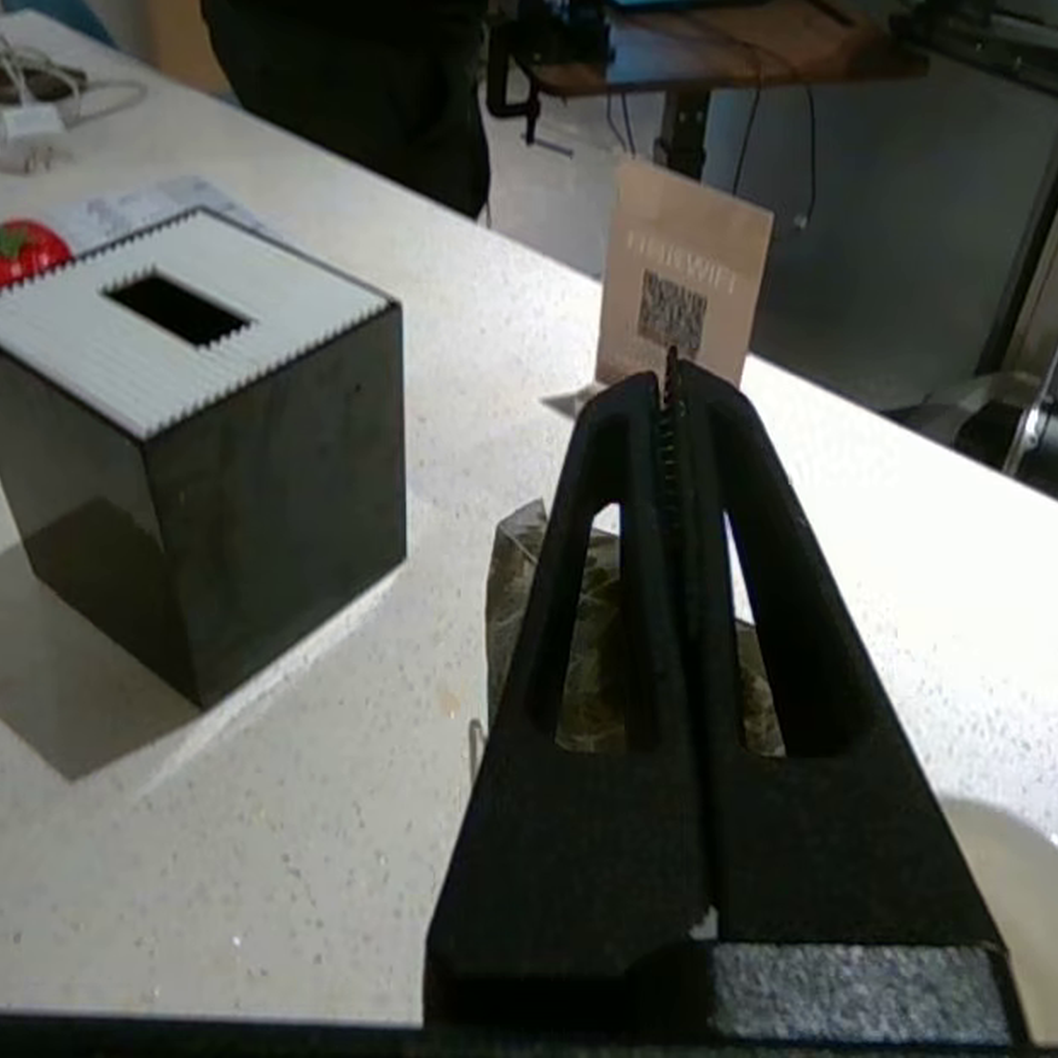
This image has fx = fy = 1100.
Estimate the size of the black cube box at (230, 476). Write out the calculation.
Actual size ≈ 20.4 cm
Edges: (136, 236), (295, 641)
Size in the image = sqrt((295 - 136)^2 + (641 - 236)^2) = 435 px
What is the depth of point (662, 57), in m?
1.336
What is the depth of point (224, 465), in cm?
43.7
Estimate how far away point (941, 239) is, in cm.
169.6
